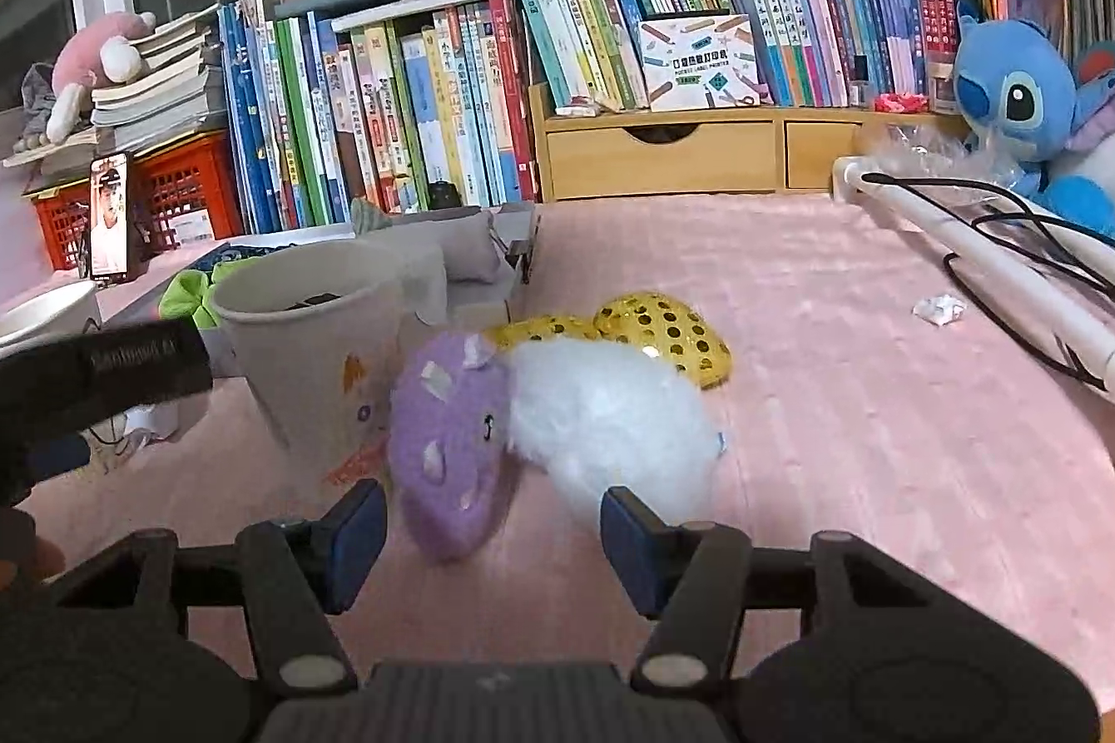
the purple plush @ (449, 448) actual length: 7.5 cm
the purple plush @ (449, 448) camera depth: 17.8 cm
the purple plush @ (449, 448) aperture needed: 3.8 cm
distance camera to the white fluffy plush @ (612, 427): 19.2 cm
